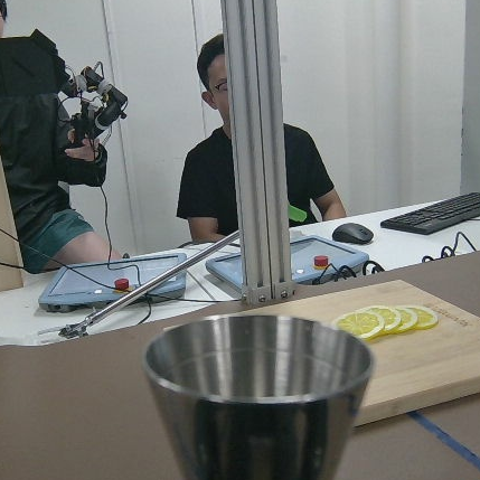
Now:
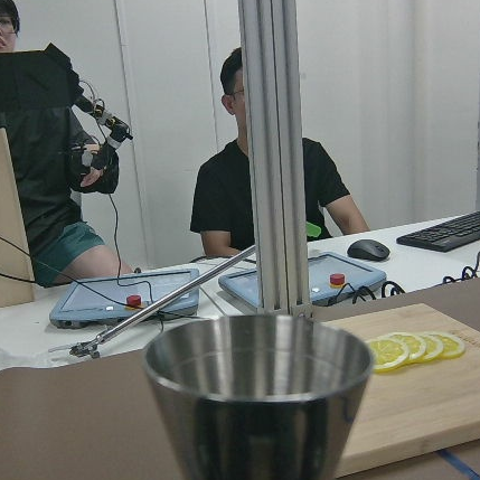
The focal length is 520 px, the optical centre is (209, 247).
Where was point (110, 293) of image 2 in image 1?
[98, 277]
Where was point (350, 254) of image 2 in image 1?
[334, 237]
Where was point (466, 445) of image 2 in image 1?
[435, 407]
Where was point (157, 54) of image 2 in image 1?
[143, 41]
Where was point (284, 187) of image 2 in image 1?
[266, 168]
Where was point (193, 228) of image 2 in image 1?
[179, 214]
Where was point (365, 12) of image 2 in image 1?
[351, 0]
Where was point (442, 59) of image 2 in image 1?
[427, 46]
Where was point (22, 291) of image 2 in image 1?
[12, 277]
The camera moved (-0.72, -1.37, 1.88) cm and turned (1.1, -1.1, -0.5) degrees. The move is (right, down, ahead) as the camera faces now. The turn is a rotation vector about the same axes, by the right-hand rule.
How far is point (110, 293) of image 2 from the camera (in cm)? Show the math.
Match in image 1: (98, 277)
Lens distortion: small
Without the rotation = (98, 277) rotated by (-1.1, 1.1, 0.5) degrees = (108, 286)
Shift in y = 286 - 293 = -7 px, too small to triangulate
Estimated depth: about 111.0 cm
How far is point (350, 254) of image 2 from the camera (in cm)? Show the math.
Match in image 1: (334, 237)
Lens distortion: small
Without the rotation = (334, 237) rotated by (-1.1, 1.1, 0.5) degrees = (345, 248)
Shift in y = 248 - 254 = -6 px, too small to triangulate
Estimated depth: about 130.7 cm
